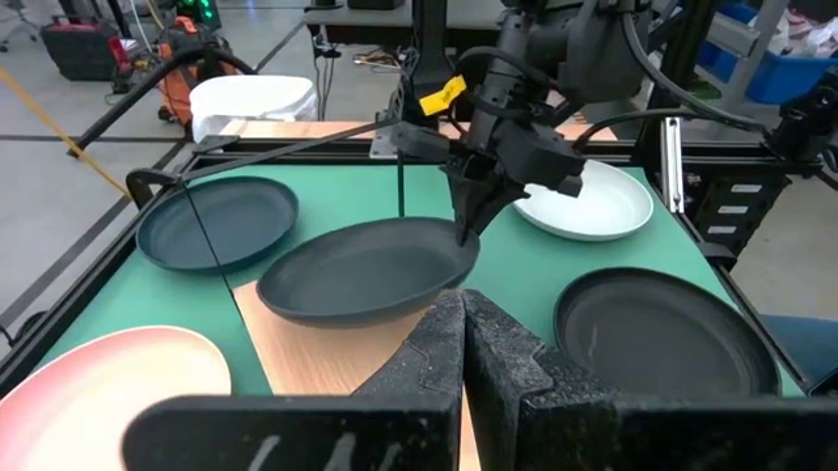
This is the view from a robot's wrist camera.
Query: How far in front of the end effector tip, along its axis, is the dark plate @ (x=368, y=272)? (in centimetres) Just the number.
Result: 25.8
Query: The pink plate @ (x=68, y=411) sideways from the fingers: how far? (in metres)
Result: 0.314 left
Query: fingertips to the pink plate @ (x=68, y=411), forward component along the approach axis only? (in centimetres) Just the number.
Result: 19.0
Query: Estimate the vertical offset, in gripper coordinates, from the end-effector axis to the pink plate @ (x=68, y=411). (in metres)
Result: 0.206 down
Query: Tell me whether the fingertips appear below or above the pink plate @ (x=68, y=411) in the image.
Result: Above.
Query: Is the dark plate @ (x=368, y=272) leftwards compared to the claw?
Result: Yes.
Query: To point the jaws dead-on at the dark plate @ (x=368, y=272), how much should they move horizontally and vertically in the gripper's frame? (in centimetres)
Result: 6.0 left, 10.6 down
